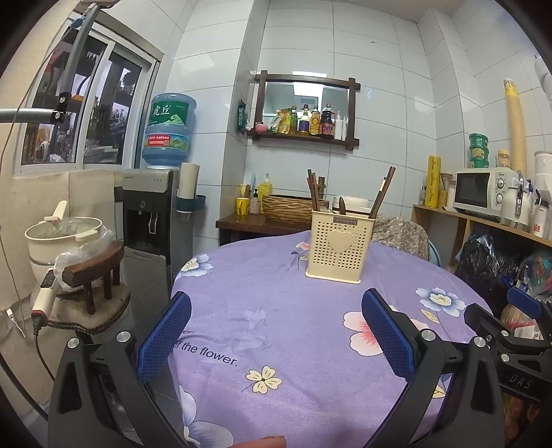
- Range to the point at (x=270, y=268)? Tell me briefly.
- The camera is 20.0 inches from the point at (x=270, y=268).
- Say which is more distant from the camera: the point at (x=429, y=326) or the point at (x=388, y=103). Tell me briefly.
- That's the point at (x=388, y=103).
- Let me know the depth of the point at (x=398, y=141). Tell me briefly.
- It's 50.2 inches away.
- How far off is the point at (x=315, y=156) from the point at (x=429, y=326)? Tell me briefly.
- I get 51.2 inches.
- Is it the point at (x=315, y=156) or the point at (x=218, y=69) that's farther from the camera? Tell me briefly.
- That's the point at (x=315, y=156).
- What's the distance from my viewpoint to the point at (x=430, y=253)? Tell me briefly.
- Roughly 38.0 inches from the viewpoint.
